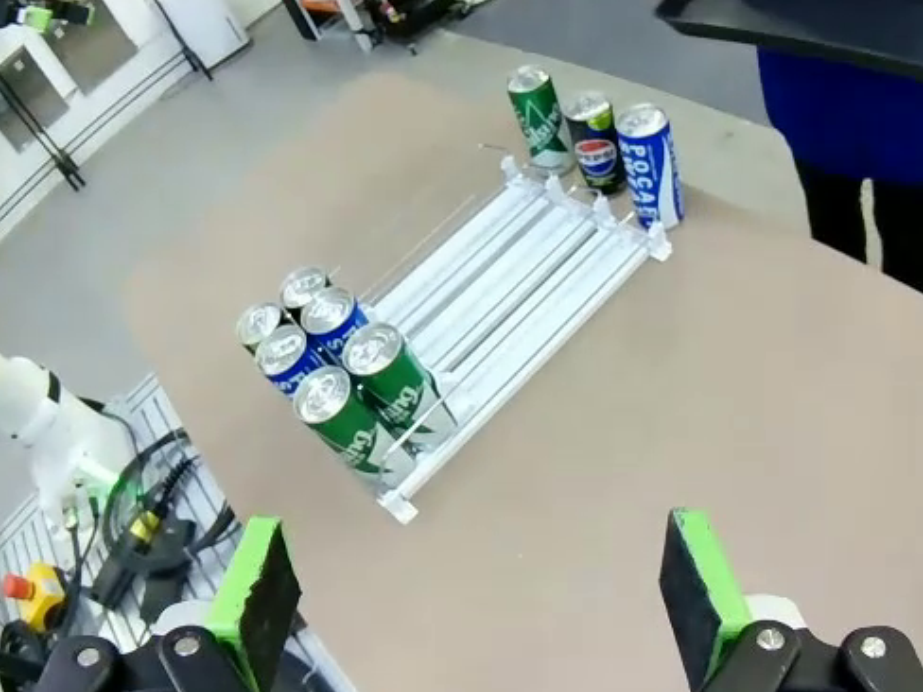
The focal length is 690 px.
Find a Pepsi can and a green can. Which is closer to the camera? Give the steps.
Pepsi can: pixel (591, 114), depth ≈ 68.2 cm
Green can: pixel (398, 384), depth ≈ 54.6 cm
Depths: 54.6 < 68.2
Closer to the camera: green can
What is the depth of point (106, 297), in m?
2.67
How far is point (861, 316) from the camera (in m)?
0.57
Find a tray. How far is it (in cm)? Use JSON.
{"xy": [876, 12], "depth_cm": 58.5}
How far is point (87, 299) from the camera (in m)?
2.71
